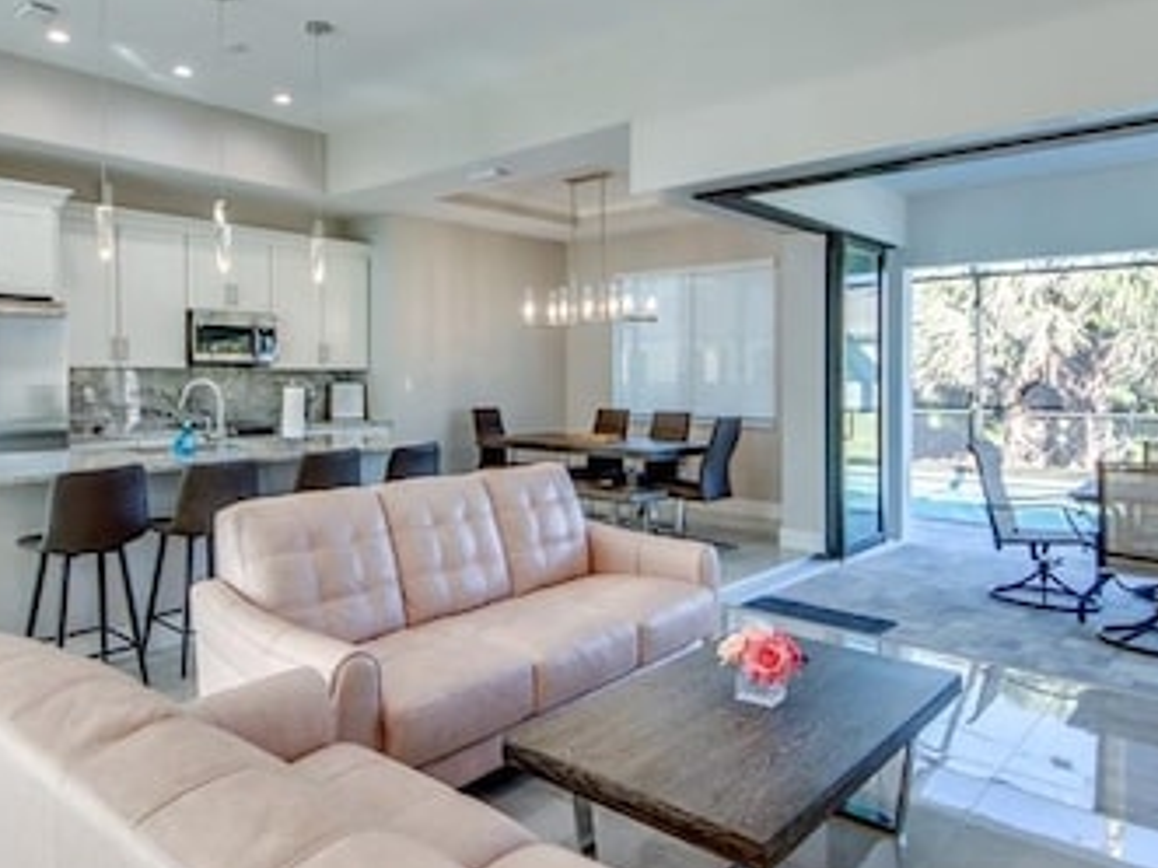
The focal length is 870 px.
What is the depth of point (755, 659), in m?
2.359
